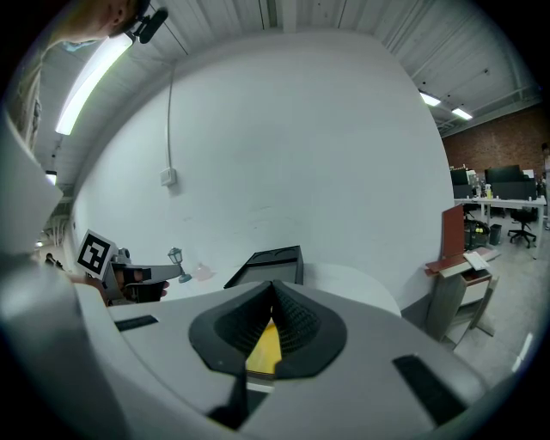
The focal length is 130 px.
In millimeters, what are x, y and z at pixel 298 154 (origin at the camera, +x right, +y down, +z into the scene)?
(106, -305, 576)

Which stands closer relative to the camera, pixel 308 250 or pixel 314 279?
pixel 314 279

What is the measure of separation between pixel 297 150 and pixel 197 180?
1.768 ft

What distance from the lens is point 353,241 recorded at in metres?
0.600

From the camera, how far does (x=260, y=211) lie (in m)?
0.611

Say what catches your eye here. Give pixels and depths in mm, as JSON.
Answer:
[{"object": "box", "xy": [273, 261], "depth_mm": 437}]

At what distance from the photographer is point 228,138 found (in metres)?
0.585

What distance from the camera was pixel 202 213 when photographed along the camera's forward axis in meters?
0.629

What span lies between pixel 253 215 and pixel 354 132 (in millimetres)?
678

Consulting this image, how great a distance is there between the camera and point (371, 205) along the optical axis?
0.578 meters

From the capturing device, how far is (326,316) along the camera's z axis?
5.4cm

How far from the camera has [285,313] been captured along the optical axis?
3.16 inches

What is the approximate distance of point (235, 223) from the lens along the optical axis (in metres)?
0.623

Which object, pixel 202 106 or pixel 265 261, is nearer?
pixel 265 261

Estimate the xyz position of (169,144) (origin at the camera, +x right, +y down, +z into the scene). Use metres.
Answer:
(-0.661, -0.457, 0.605)

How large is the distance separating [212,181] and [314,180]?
503mm

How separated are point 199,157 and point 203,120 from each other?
0.767 ft

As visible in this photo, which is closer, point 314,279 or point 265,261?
point 314,279
